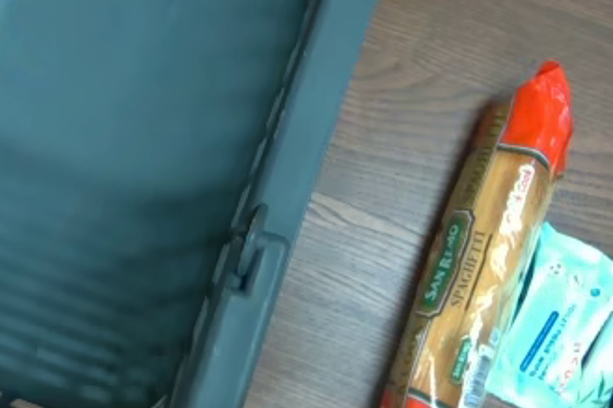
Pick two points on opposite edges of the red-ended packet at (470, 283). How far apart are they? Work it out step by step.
Actual size ~ 6.4 cm
Edge pixels: (421, 266), (512, 298)
Apparent size = sqrt((512 - 421)**2 + (298 - 266)**2) = 96 px
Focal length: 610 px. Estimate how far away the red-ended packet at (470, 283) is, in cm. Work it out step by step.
Distance from the camera = focal length * actual size / apparent size = 610 * 6.4 / 96 = 40.7 cm
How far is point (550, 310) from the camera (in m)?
0.424
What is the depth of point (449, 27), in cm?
48.9
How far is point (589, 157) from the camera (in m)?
0.475
